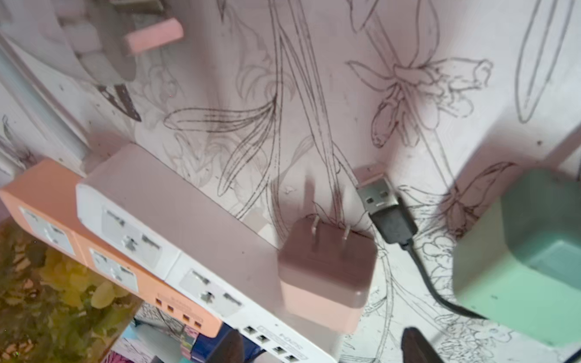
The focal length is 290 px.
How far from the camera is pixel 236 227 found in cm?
16.7

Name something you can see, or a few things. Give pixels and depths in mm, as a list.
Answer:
- green adapter [566,259]: 67 mm
- pink adapter [323,276]: 122 mm
- white power strip [183,249]: 150 mm

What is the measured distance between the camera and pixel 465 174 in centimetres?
9.5

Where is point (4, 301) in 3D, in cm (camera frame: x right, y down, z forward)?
(-21.3, 8.4, 24.5)

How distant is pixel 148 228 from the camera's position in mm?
149

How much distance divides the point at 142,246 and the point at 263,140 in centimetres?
9.1

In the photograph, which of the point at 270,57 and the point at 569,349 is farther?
the point at 569,349

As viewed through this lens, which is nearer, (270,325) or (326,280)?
(326,280)

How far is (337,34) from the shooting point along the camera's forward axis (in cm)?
8.7

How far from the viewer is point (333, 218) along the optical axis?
5.39 inches

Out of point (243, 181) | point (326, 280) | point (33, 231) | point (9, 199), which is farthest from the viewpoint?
point (33, 231)

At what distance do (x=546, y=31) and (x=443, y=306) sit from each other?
11.9cm

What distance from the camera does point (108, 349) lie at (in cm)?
29.7

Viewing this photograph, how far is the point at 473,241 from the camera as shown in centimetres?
9.3

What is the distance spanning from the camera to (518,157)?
0.084 metres

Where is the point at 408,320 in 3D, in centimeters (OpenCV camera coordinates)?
(6.9, 7.5, 16.3)
